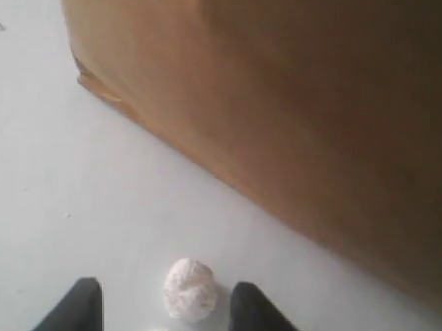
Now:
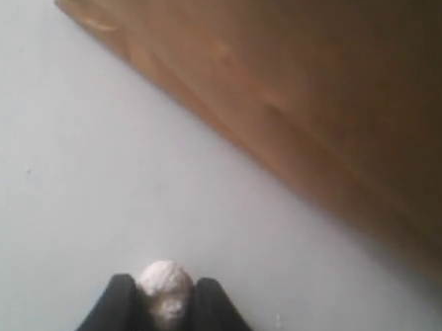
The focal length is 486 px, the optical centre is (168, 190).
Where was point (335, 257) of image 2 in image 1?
[308, 270]
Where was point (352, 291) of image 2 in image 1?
[323, 296]
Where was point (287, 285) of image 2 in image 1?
[272, 295]
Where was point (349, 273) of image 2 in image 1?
[319, 282]
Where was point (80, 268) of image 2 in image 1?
[112, 293]
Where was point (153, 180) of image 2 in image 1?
[163, 221]
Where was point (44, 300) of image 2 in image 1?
hidden
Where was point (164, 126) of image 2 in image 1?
[169, 178]
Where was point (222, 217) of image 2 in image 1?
[219, 246]
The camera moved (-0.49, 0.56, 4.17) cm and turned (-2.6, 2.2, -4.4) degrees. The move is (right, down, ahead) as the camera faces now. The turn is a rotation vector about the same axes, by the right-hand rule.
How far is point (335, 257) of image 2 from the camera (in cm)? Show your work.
In image 1: (308, 270)
Lens distortion: small
Without the rotation = (308, 270) rotated by (2.6, -2.2, 4.4) degrees = (282, 256)
Parallax in x = 282 - 335 = -53 px
Pixels from centre = 282 - 168 = 114 px
Depth = (focal length * move right - pixels from centre * move ahead) / parallax = (486 * (-0.49) - 114 * 4.17) / (-53) = (-238.14 - 475.38) / (-53) = -713.52 / (-53) = 13.5 cm
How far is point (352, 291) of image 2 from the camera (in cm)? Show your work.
In image 1: (323, 296)
Lens distortion: small
Without the rotation = (323, 296) rotated by (2.6, -2.2, 4.4) degrees = (294, 283)
Parallax in x = 294 - 352 = -58 px
Pixels from centre = 294 - 168 = 126 px
Depth = (focal length * move right - pixels from centre * move ahead) / parallax = (486 * (-0.49) - 126 * 4.17) / (-58) = (-238.14 - 525.42) / (-58) = -763.56 / (-58) = 13.2 cm
